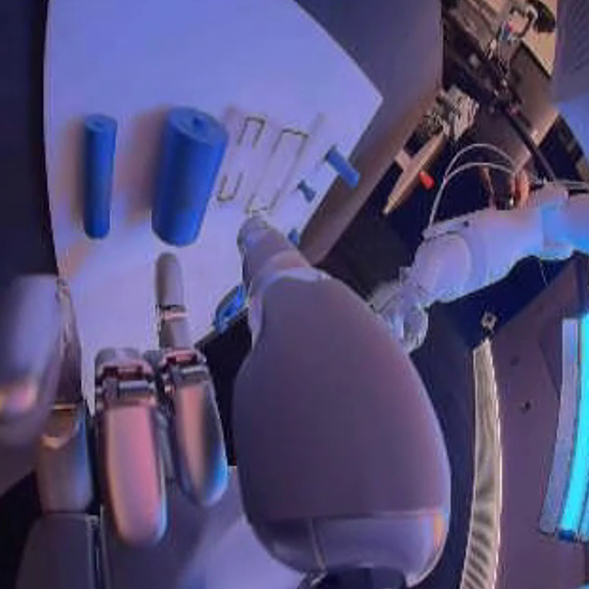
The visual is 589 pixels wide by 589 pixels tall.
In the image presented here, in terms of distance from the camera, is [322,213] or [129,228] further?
[322,213]

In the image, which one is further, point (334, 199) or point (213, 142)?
point (334, 199)

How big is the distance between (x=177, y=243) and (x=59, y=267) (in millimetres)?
74

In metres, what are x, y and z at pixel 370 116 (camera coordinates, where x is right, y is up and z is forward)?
(0.118, 0.204, 0.338)

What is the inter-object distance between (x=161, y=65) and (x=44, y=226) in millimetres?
88

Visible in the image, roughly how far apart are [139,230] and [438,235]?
0.46m

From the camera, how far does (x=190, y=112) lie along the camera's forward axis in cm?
11.3

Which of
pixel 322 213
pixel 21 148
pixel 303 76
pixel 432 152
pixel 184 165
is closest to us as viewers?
pixel 21 148

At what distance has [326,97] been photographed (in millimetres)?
220

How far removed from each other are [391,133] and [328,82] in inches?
13.76

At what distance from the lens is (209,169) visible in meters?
0.12

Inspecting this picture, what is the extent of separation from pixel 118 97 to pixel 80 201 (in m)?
0.05

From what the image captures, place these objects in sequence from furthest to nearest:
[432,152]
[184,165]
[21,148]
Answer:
[432,152]
[184,165]
[21,148]

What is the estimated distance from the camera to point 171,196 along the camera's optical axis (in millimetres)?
121

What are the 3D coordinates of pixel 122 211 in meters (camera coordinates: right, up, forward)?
(-0.100, 0.043, 0.125)

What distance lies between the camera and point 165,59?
0.09 metres

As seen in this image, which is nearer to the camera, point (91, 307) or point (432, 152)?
point (91, 307)

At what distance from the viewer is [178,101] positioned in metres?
0.11

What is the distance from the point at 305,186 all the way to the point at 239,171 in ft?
0.42

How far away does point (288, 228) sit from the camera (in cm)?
36.5

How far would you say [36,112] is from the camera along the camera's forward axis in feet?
0.18

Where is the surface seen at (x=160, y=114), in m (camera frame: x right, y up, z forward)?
(-0.065, 0.078, 0.108)

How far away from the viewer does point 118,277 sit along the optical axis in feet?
0.51
